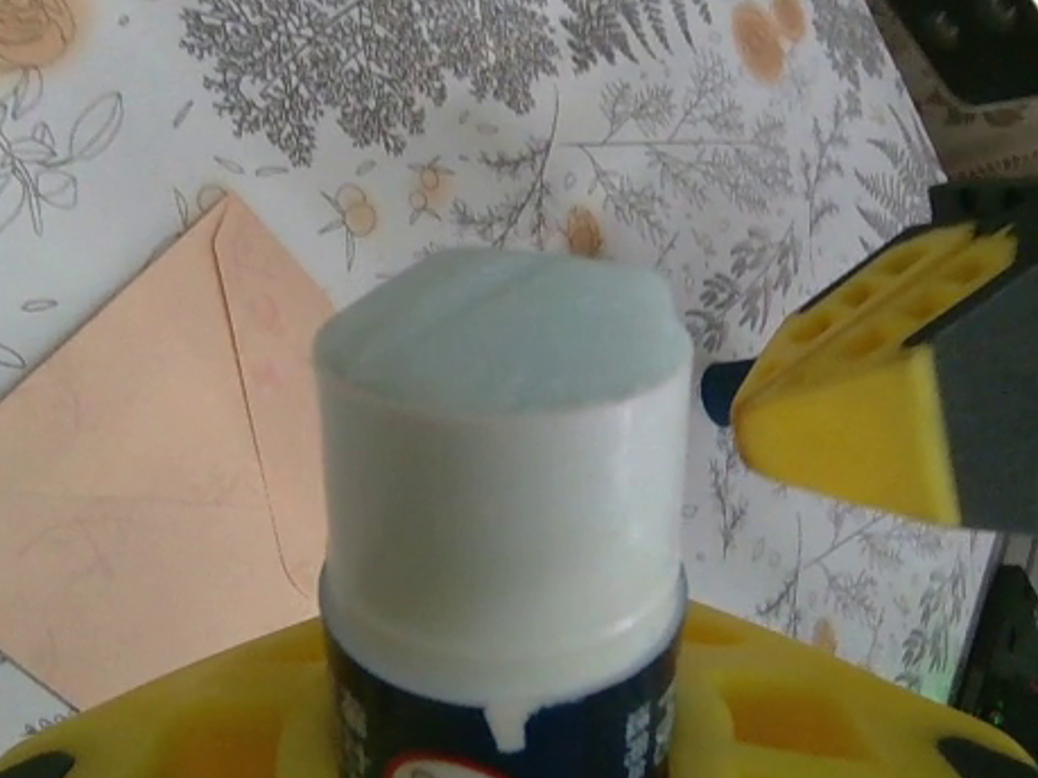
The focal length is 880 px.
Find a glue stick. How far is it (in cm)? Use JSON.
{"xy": [505, 390], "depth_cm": 4.7}
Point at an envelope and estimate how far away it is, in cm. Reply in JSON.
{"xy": [123, 525], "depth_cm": 19.6}
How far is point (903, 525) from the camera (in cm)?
42.4
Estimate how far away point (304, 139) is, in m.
0.246
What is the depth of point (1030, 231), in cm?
16.5
